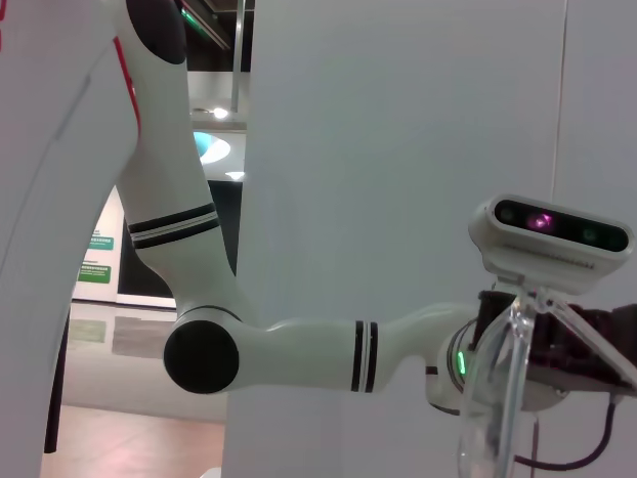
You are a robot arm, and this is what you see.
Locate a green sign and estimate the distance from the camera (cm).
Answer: (96, 268), 538.4 centimetres
